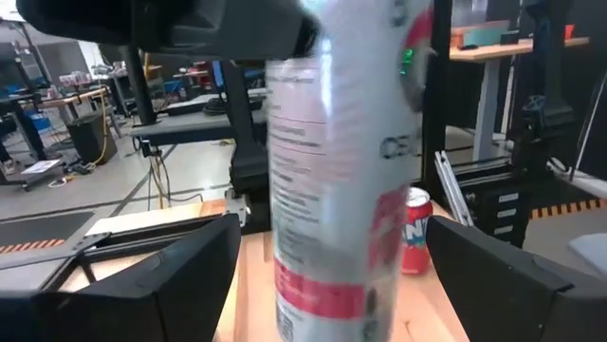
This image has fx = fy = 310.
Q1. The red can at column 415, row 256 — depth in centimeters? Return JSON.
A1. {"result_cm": 44.2}

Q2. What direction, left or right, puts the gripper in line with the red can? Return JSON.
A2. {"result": "right"}

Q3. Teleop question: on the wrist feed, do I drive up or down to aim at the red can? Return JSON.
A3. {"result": "down"}

